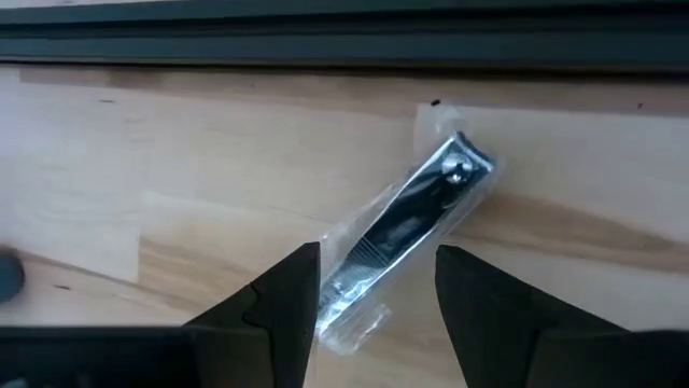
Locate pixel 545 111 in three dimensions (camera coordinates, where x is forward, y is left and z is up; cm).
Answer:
(10.1, -5.8, 2.4)

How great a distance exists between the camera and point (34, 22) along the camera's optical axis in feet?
0.487

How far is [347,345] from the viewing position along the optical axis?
0.416 feet

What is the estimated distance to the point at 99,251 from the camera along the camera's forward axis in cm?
16.8

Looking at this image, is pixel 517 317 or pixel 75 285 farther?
pixel 75 285

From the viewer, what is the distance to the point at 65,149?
17.2cm

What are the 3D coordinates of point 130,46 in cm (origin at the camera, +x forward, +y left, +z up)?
(13.4, 8.3, 5.8)

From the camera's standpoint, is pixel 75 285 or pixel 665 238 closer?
pixel 665 238

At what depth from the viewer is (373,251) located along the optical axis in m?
0.115

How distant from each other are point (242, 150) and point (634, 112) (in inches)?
4.96

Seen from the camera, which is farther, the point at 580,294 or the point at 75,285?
the point at 75,285

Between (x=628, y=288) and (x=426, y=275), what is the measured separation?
55mm

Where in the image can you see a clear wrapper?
[415, 220]

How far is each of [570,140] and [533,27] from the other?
0.109ft

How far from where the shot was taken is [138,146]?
0.510 feet

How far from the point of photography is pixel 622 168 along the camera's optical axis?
95 mm

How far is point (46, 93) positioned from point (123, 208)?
0.248 ft

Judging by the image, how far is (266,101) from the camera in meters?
0.132
